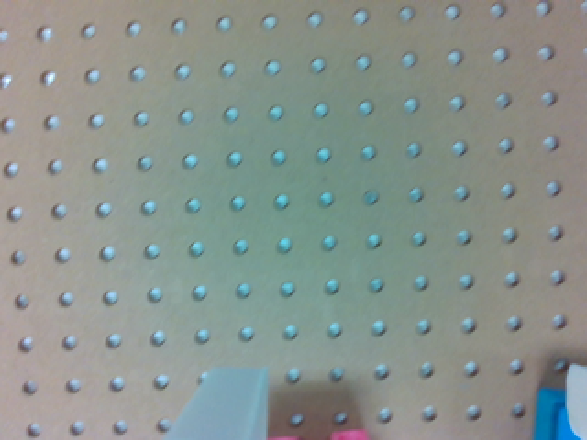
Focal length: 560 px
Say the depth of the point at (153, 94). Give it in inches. 12 inches
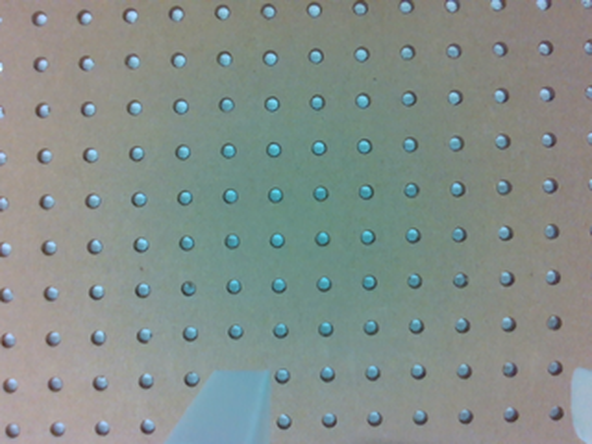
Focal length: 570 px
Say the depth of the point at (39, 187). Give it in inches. 12 inches
